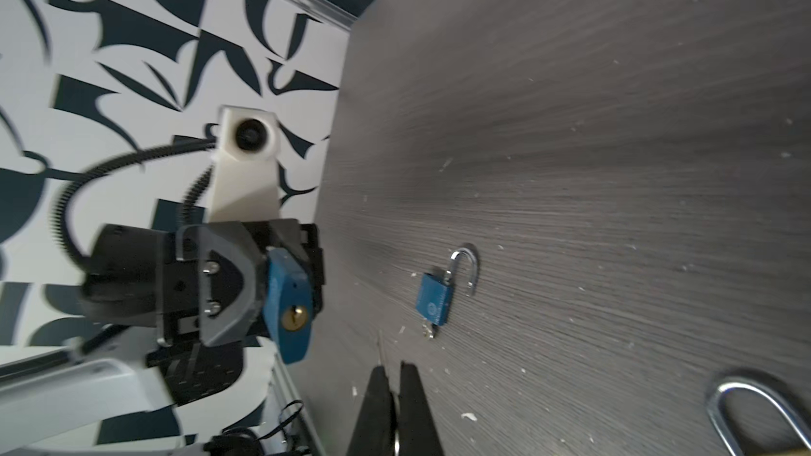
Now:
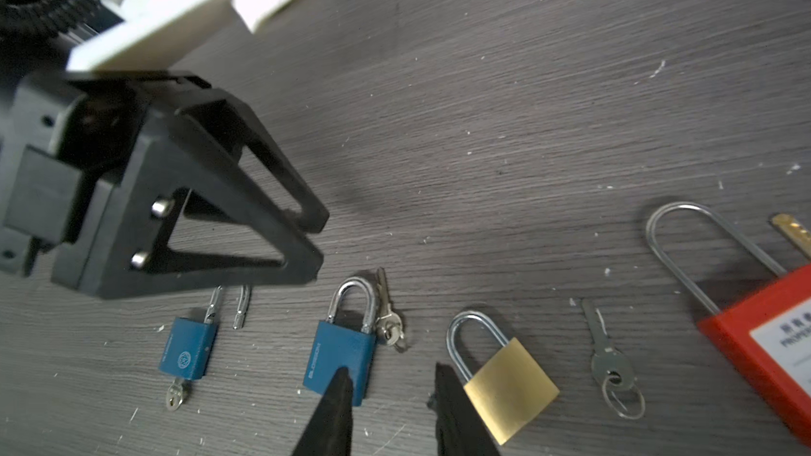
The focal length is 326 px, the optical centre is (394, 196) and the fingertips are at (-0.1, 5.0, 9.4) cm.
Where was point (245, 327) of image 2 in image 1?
[475, 296]
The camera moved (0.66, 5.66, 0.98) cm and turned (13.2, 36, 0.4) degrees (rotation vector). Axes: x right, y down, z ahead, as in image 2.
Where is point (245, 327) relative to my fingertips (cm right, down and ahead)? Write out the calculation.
Same point in image 1: (475, 296)
Lens distortion: small
Corrected for the turn = (475, 296) rotated by (-13.2, -36, -0.4) degrees = (259, 396)
Parallax in y = 396 − 327 = 69 px
Pixels from centre = 396 − 196 = 200 px
Depth = (focal length × move down − pixels from centre × move ahead) ÷ parallax = (326 × 5.66 − 200 × 0.98) ÷ 69 = (1845.16 − 196) ÷ 69 = 1649.16 ÷ 69 = 23.9 cm
Right of the camera ≈ -10.9 cm
Down from the camera ≈ 9.0 cm
From the fingertips = (right, down, depth) − fingertips = (-10.9, 9.0, 23.9) − (-0.1, 5.0, 9.4) = (-10.8, 4.0, 14.5) cm
Between the fingers? no
